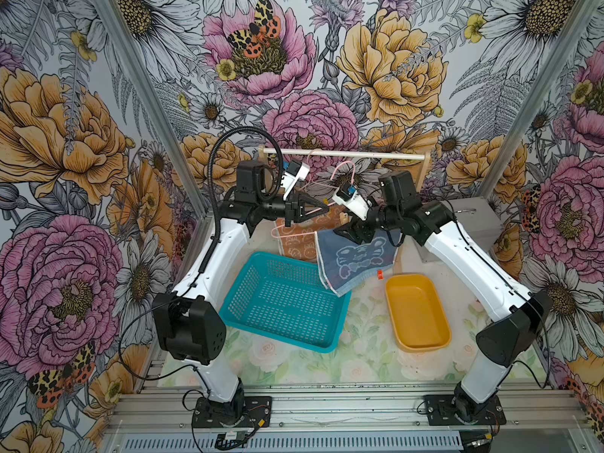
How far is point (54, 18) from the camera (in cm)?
59.7
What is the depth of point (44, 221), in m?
0.571
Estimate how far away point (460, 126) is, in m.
0.992
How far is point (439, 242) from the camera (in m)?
0.522
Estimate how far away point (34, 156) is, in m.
0.554
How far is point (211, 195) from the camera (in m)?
0.567
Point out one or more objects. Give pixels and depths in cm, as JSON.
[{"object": "yellow plastic tray", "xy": [418, 316], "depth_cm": 92.3}]
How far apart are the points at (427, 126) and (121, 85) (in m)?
0.933
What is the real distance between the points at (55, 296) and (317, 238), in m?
0.577
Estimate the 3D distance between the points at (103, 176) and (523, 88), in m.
1.227
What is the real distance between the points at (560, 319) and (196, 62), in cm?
129.2
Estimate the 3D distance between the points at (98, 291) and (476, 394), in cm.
91.9
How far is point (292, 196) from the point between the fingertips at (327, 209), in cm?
9.3
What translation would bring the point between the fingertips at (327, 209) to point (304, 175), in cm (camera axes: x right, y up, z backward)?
-5.3, 7.2, 4.9
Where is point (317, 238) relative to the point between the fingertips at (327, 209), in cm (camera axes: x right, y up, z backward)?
-2.7, -7.2, -7.6
